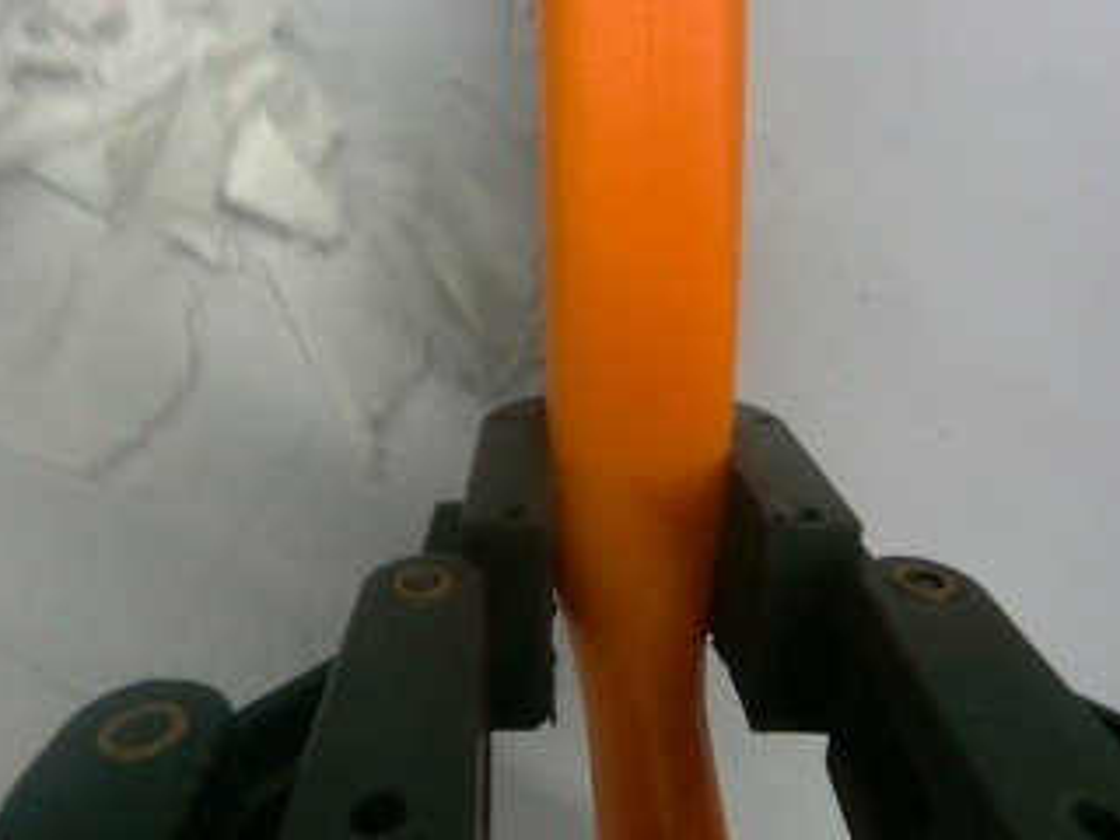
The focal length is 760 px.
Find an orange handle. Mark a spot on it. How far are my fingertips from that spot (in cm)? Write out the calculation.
Where the fingertips would meet: at (619, 463), depth: about 11.2 cm
Orange handle: at (645, 57), depth: about 7.7 cm
Forward = object depth - fingertip depth = 7.7 - 11.2 = -3.5 cm
Right of the fingertips: about 0.0 cm
Down from the fingertips: about -4.3 cm
Straight-line distance = sqrt(forward^2 + right^2 + down^2) = sqrt((-3.5)^2 + 0.0^2 + (-4.3)^2) = 5.5 cm
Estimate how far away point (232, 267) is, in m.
0.157
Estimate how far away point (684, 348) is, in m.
0.084
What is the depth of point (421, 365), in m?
0.159
